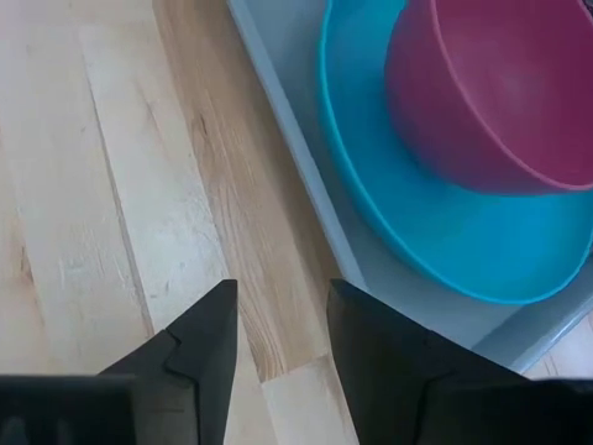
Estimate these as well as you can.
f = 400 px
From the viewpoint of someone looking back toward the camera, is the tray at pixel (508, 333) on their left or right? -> left
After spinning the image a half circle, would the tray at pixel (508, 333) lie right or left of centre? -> left
